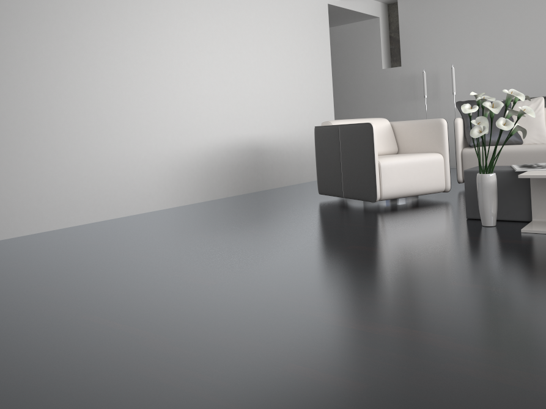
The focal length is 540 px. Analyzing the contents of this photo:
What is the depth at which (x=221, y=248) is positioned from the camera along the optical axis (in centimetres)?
307

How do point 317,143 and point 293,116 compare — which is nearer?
point 317,143

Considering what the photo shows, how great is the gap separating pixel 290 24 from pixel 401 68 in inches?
90.7

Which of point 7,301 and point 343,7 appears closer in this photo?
point 7,301

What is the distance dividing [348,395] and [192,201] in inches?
155

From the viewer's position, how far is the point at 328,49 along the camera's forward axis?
679 cm

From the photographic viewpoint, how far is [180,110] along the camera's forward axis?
16.3 ft

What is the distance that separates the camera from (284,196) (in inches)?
206

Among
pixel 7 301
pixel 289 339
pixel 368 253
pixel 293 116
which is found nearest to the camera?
pixel 289 339

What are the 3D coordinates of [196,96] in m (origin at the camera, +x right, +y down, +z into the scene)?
(-0.74, -1.04, 5.11)

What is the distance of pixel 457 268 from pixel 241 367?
1201 mm

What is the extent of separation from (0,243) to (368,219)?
2.47 metres

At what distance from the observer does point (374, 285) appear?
7.12ft

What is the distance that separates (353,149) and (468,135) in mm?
1334

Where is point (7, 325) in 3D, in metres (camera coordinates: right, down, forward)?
(-0.95, 0.43, 2.00)

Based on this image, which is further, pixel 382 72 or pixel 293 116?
pixel 382 72

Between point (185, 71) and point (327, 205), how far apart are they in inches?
73.3

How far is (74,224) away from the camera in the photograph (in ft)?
13.9

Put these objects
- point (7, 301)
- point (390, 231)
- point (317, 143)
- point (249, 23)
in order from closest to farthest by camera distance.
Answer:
point (7, 301) → point (390, 231) → point (317, 143) → point (249, 23)

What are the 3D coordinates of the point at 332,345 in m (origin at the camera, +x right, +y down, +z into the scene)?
(0.17, 0.41, 1.62)

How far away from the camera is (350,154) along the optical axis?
14.1 feet

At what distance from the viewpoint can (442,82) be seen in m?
7.37

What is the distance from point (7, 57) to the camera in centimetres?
373
